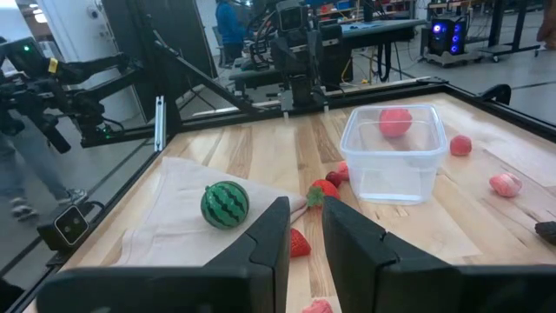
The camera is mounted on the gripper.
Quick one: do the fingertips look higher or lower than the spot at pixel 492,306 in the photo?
In the photo, the fingertips appear higher than the spot at pixel 492,306.
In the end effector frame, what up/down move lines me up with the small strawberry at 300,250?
Target offset 15.0 centimetres down.
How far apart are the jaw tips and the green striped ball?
25.6 centimetres away.
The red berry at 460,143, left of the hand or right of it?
The red berry at 460,143? right.
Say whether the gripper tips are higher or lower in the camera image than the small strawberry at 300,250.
In the camera image, the gripper tips appear higher than the small strawberry at 300,250.
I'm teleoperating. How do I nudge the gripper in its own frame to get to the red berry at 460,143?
Move the gripper 28.0 centimetres right, 8.1 centimetres down and 33.3 centimetres forward.
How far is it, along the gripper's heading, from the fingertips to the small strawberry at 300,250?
Close to 16.0 centimetres.
